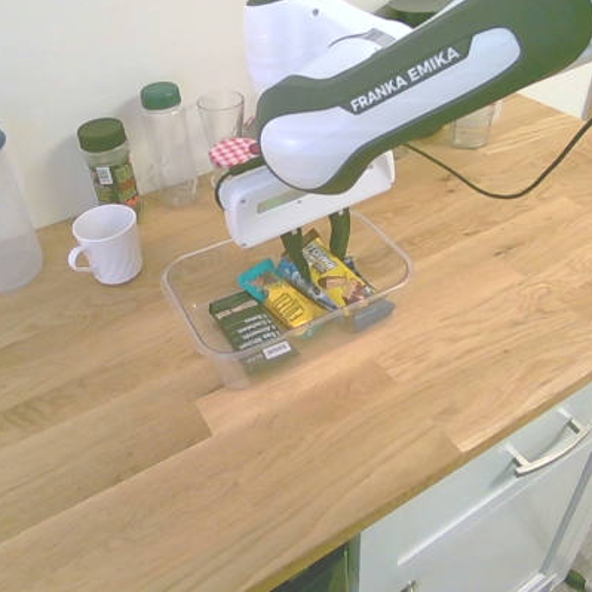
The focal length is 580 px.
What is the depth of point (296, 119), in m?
0.423
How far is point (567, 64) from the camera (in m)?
0.329
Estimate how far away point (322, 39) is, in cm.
49.8
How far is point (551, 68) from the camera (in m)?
0.326
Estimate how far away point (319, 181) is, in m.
0.444
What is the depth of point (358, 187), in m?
0.655
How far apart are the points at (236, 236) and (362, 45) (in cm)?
24.7
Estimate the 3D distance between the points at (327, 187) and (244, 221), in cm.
18.4
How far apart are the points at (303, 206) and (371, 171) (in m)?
0.087
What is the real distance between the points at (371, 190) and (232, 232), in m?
0.167
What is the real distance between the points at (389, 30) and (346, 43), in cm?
3.9
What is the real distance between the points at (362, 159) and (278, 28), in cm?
15.5
